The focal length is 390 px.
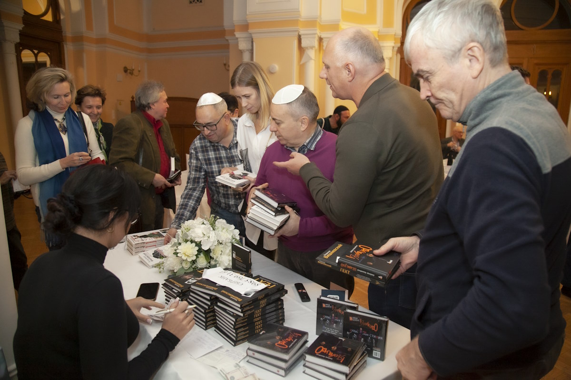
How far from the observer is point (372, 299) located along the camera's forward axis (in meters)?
1.63

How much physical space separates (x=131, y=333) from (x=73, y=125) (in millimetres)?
2143

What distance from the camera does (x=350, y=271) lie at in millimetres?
1290

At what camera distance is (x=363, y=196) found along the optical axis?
4.91 ft

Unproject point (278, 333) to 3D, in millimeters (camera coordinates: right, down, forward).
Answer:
(-24, 501, 1348)

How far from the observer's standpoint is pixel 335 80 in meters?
1.70

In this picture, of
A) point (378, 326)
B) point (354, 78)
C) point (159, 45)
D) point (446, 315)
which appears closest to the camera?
point (446, 315)

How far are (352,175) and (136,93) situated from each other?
2.49 meters

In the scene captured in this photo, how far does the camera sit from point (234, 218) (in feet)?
8.51

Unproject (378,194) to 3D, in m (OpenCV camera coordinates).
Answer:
(0.37, 0.02, 1.57)

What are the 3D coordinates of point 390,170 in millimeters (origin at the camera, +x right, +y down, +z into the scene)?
(410, -77, 1506)

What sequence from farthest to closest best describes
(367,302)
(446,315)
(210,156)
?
(367,302) → (210,156) → (446,315)

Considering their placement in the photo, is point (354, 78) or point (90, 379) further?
point (354, 78)

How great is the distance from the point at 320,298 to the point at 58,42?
907 cm

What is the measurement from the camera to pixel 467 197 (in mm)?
828

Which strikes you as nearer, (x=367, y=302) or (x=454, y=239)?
(x=454, y=239)

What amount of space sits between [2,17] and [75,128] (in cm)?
540

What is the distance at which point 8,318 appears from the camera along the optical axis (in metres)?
2.12

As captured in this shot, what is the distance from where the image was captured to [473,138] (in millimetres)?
829

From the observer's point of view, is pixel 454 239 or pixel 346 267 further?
pixel 346 267

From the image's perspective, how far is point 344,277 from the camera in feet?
6.71

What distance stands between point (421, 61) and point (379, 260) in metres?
0.67

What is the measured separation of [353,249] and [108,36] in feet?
30.0
